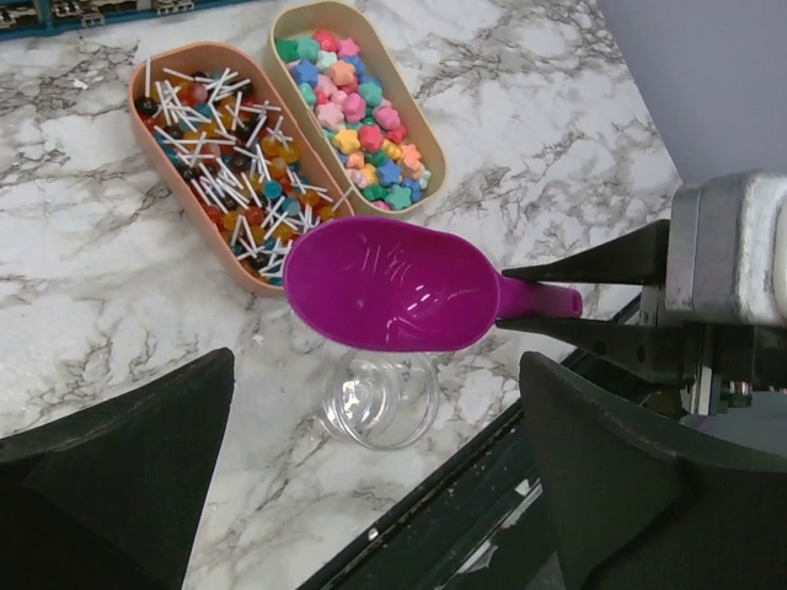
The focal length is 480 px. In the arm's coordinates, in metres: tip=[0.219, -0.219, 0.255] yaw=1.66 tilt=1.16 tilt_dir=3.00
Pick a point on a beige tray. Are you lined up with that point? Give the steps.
Beige tray: at (373, 55)
Where the gripper would land, going straight down: (237, 391)
Gap right in the picture: about 0.089 m
Gap up in the picture: about 0.299 m
Picture right, in the arm's axes = (cos(yaw), sin(yaw)) = (cos(1.66), sin(1.66)) = (-0.089, 0.996)
Picture up, in the arm's axes = (-sin(yaw), cos(yaw)) = (-0.996, -0.089)
Move = gap right * picture right + gap up * picture up = 0.089 * (-0.089, 0.996) + 0.299 * (-0.996, -0.089) = (-0.306, 0.062) m
New position = tip + move = (0.219, -0.219) + (-0.306, 0.062) = (-0.087, -0.157) m
Distance to move = sqrt((-0.306)^2 + 0.062^2) = 0.312 m
Lined up (within 0.02 m)? 0.312 >= 0.02, so no
